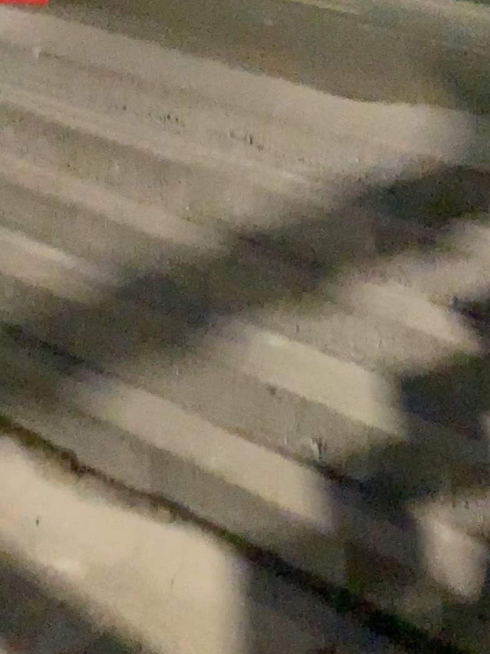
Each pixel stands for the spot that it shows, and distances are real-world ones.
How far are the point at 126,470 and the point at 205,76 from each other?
1828mm

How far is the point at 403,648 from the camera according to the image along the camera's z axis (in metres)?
2.19

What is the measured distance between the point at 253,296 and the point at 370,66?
2.41 m

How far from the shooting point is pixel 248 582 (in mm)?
2342

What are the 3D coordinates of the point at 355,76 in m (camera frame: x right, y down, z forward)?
(0.52, -1.18, 4.74)

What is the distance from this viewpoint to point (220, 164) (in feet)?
11.0

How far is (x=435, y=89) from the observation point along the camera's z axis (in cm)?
477

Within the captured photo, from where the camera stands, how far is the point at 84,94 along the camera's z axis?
3.84 meters

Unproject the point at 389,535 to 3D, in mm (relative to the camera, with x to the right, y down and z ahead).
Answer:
(339, 490, 2318)

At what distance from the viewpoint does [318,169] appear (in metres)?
3.28

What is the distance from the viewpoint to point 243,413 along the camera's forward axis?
265 cm

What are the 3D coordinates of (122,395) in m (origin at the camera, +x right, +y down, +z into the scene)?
(-0.34, 0.19, 2.73)

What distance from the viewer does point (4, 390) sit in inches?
112

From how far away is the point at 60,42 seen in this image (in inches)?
169

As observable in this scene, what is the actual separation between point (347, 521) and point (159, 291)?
1.02 m

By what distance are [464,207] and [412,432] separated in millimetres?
897
